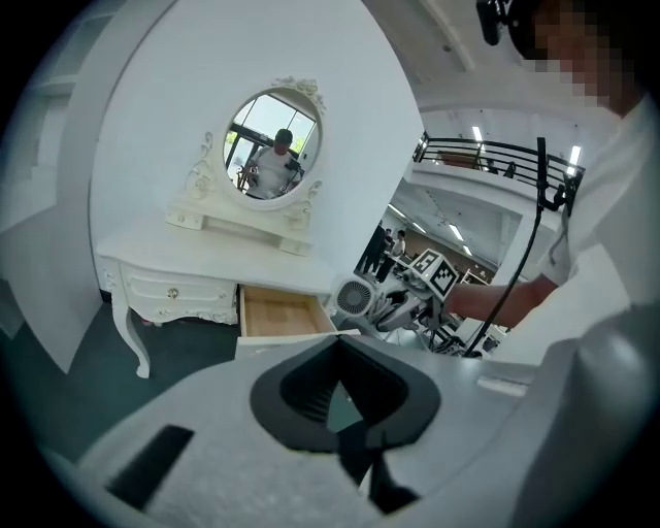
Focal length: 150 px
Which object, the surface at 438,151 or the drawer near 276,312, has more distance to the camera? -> surface at 438,151
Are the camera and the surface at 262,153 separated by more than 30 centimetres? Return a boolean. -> True
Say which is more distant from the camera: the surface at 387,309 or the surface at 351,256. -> surface at 351,256
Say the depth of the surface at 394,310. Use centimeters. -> 29
